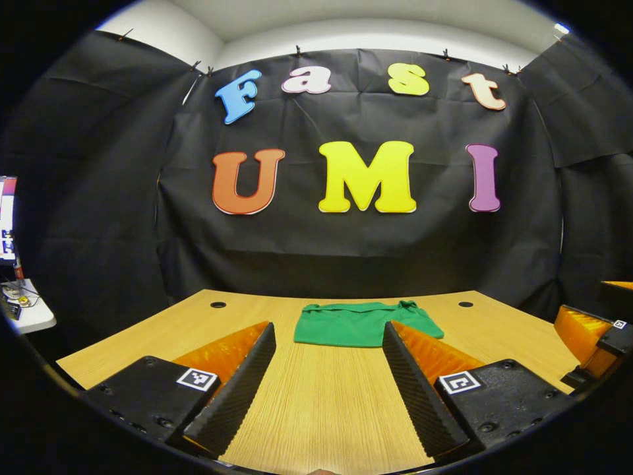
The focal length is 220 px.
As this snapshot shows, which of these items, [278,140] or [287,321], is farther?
[278,140]

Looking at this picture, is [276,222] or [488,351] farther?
[276,222]

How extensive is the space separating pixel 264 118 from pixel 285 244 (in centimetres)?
64.0

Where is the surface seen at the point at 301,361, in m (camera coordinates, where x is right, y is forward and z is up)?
(-0.033, 0.350, -0.276)

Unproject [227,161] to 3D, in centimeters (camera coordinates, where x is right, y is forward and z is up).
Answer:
(-38.1, 79.3, 36.4)

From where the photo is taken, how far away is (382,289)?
28.03 inches

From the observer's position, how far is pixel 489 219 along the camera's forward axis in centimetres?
66.0

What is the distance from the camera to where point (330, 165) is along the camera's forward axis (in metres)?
0.728

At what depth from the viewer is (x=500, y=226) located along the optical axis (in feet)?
2.085

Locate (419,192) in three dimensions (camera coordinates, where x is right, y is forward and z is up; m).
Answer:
(0.369, 0.687, 0.186)

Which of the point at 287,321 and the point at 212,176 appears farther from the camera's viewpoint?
the point at 212,176

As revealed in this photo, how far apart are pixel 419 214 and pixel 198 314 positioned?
82.2 cm

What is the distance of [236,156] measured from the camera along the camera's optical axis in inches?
31.17

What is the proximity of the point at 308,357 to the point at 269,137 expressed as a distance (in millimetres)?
872

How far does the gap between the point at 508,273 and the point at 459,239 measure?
0.305m

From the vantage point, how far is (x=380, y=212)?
2.323 ft

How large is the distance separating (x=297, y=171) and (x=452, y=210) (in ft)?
2.014

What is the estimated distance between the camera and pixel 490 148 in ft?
2.052

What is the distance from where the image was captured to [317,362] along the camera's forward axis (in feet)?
1.134

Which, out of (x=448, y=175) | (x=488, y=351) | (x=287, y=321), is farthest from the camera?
(x=448, y=175)

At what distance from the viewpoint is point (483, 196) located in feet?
2.087

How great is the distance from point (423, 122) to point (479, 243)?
616 mm

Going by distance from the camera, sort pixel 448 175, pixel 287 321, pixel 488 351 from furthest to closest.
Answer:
pixel 448 175 → pixel 287 321 → pixel 488 351
